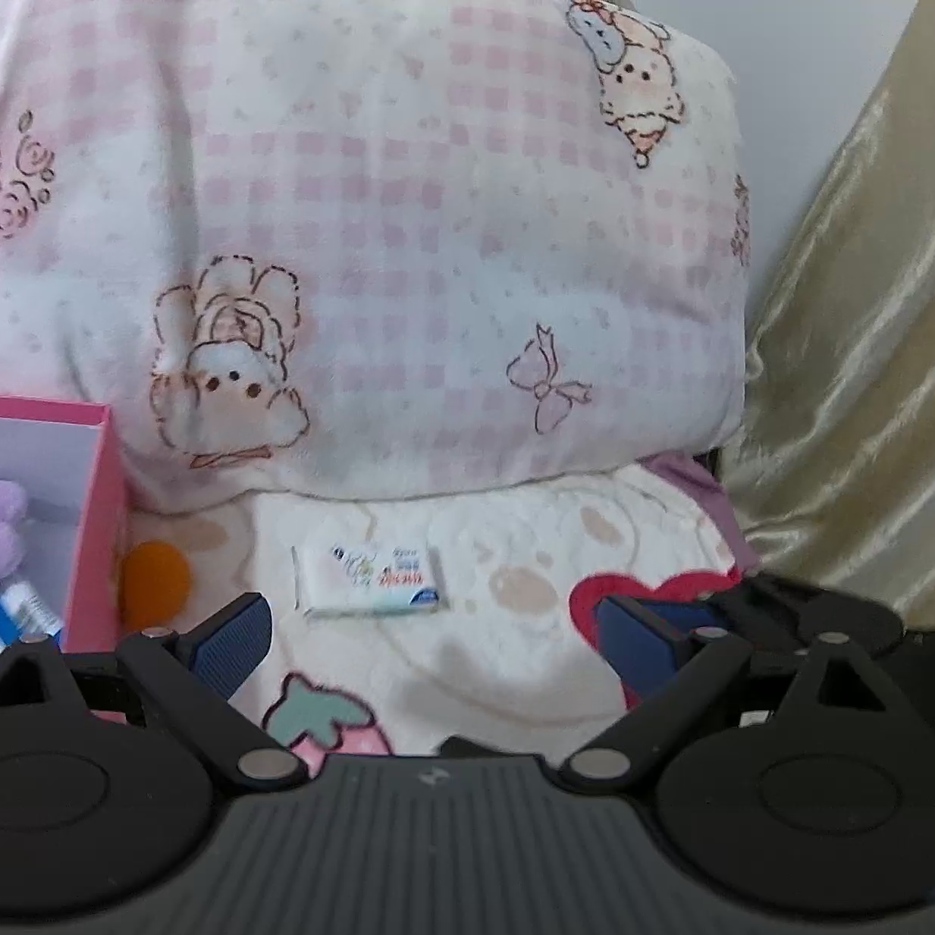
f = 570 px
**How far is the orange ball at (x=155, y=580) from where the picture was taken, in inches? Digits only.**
10.9

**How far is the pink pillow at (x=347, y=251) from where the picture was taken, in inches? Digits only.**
12.4

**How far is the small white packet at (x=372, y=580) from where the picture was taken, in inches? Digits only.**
12.7

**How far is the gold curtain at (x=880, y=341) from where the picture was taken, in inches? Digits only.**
22.1

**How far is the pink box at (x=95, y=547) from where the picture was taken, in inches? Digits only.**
8.4

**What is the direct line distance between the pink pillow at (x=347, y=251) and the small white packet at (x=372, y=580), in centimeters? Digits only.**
19.3

